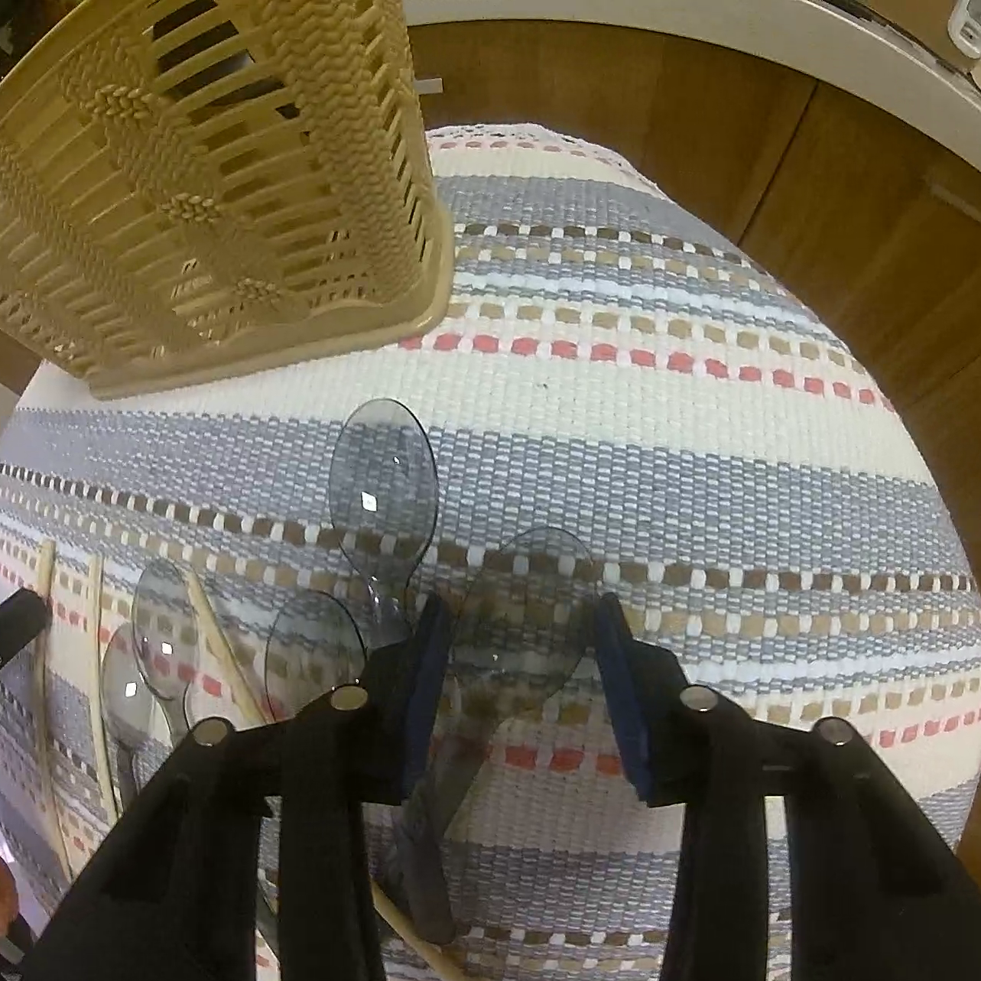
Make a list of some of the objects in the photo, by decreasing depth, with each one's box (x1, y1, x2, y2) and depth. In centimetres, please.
1. clear plastic spoon: [328, 398, 438, 649], 14.0 cm
2. clear plastic spoon: [388, 527, 596, 944], 12.9 cm
3. clear plastic spoon: [132, 558, 199, 746], 12.8 cm
4. clear plastic spoon: [265, 590, 365, 720], 12.8 cm

